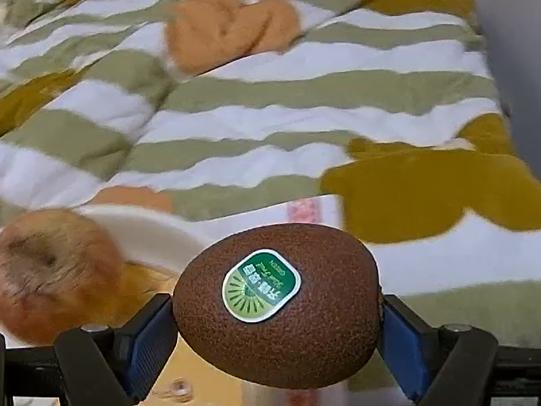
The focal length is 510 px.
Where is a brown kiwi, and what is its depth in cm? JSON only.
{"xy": [319, 340], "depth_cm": 11.5}
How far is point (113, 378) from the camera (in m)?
0.076
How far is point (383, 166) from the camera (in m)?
0.465
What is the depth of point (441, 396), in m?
0.070
